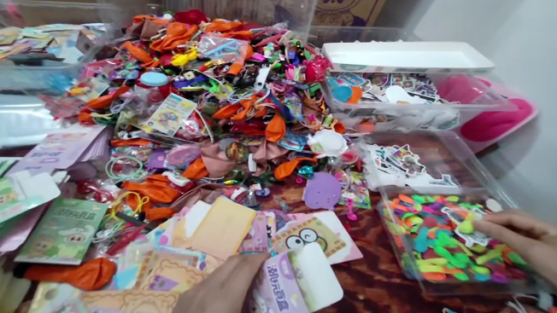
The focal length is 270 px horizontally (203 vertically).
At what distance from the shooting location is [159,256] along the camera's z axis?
35.9 cm

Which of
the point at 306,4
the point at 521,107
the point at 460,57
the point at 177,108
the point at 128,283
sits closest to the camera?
the point at 128,283

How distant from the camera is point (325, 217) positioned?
0.450 m

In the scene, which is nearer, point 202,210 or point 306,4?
point 202,210

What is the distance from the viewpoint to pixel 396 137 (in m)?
0.619

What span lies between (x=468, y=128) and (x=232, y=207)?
83.5 cm

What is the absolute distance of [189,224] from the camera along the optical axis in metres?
0.385

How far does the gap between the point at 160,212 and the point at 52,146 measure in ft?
0.746

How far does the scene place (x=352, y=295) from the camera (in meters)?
0.393

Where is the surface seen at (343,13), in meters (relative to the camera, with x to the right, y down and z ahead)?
(0.188, -0.543, 0.700)

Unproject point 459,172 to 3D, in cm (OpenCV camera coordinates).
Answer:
(34.7, 3.4, 56.9)

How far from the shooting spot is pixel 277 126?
0.439 metres

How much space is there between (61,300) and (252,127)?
37.2 cm

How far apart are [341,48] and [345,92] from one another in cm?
18.7

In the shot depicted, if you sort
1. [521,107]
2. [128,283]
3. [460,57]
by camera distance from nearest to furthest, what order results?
[128,283] < [460,57] < [521,107]

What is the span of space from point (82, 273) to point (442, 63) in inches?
32.29

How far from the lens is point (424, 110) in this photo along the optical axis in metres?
0.562

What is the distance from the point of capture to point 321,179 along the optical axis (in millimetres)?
485

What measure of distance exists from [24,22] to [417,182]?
114.4 cm

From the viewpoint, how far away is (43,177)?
33.2cm

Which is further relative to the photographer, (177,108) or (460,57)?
(460,57)

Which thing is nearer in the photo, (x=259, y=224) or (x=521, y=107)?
(x=259, y=224)

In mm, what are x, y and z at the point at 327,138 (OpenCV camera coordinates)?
(88, -47, 502)
